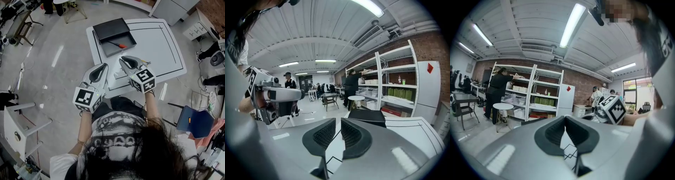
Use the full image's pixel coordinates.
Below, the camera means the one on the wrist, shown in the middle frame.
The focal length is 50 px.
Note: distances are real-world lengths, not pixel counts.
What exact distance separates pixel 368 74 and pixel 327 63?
11.494 feet

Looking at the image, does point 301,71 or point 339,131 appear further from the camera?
point 301,71

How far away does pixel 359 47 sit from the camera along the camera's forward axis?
5.926ft

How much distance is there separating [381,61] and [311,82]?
605.4cm

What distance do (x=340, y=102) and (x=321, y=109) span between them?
48.75 inches

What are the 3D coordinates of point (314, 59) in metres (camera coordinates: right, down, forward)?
(-1.561, -2.180, 3.228)

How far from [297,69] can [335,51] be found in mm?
4017

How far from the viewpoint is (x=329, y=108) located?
244.2 cm

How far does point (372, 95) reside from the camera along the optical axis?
1.620 metres

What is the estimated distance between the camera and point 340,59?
140.59 inches

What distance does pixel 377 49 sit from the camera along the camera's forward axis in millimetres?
1589

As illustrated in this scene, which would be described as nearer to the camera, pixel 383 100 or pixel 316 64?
pixel 383 100

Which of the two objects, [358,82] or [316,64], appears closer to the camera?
[358,82]

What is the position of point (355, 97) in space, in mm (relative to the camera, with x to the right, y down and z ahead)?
(595, 182, 1626)

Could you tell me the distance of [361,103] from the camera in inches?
81.82

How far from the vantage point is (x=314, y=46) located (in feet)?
6.293

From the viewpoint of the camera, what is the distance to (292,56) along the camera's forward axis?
216.5cm
